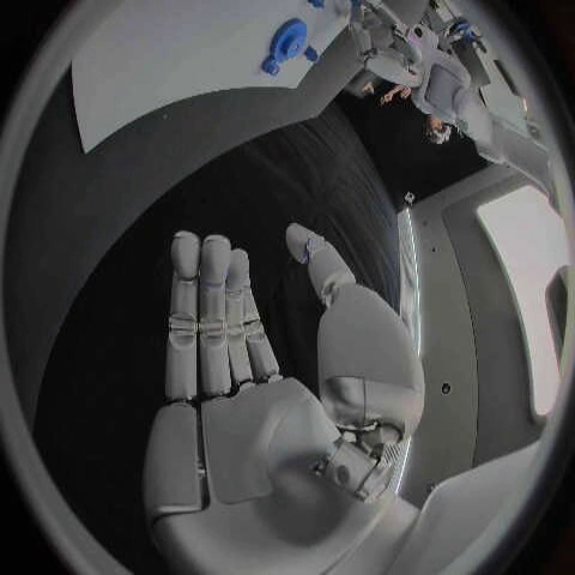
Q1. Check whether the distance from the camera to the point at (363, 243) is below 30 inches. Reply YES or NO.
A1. NO

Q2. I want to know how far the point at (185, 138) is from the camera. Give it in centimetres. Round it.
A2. Depth: 16 centimetres.

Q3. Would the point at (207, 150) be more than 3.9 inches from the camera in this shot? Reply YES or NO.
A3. YES

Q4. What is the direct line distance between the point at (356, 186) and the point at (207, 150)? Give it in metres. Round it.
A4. About 1.65 metres.

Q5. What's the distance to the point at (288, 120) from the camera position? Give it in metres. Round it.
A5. It's roughly 0.41 metres from the lens.

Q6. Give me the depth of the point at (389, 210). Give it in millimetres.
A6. Depth: 2336 millimetres.

